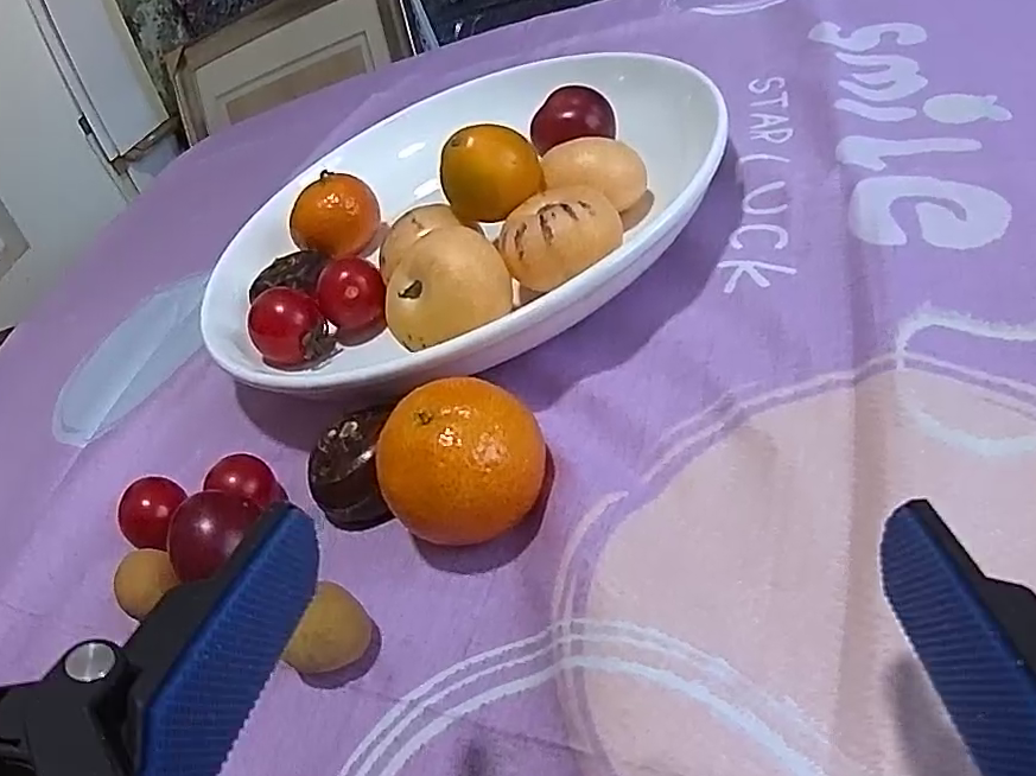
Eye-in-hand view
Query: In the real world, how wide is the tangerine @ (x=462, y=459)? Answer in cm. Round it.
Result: ~5 centimeters
